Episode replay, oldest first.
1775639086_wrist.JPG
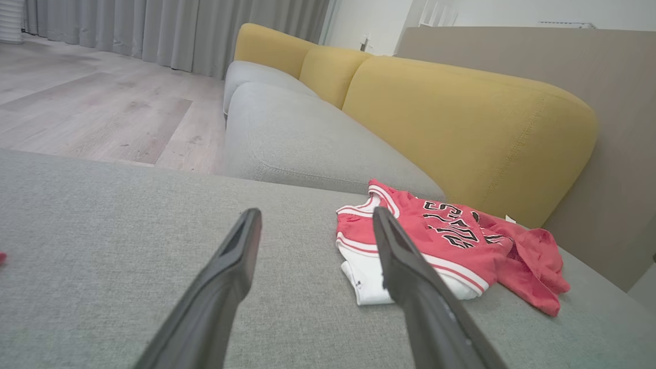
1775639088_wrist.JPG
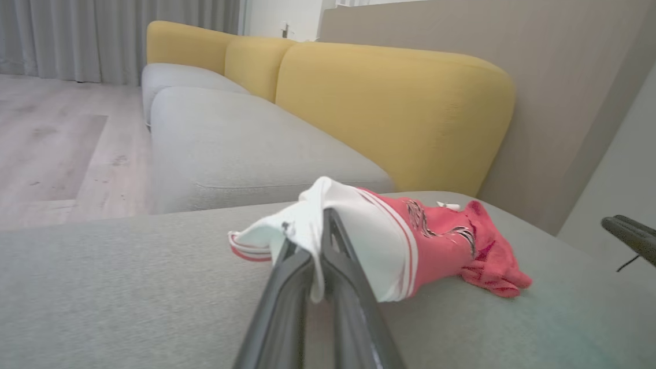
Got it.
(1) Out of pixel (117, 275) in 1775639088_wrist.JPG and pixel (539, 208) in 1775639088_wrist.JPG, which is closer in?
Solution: Pixel (117, 275) in 1775639088_wrist.JPG.
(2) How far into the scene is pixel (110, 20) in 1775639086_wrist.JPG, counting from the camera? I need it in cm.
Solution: 275.0 centimeters.
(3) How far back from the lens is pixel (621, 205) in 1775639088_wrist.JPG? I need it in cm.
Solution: 81.5 centimeters.
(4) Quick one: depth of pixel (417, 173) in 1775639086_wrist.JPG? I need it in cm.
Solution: 80.1 centimeters.
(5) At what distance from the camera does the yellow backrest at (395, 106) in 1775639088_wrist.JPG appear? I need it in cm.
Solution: 84.4 centimeters.
